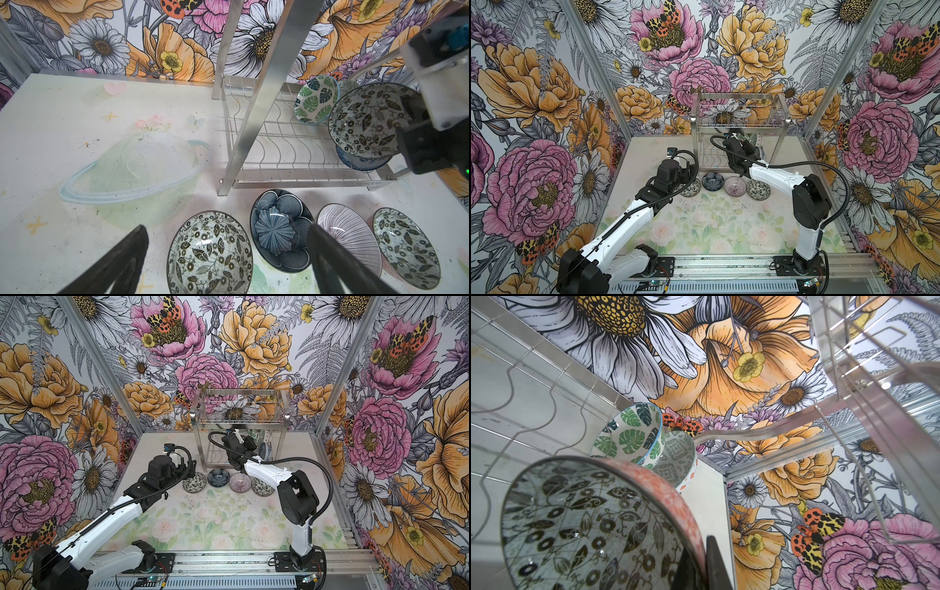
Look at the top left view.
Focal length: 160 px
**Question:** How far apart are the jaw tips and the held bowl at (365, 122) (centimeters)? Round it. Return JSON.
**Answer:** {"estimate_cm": 33}

